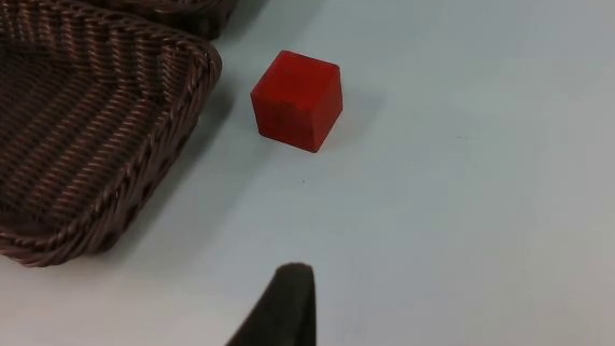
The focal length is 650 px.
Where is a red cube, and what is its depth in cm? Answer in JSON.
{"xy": [297, 94], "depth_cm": 46.2}
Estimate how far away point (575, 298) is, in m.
0.407
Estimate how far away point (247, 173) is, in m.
0.480
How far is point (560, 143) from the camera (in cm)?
48.4
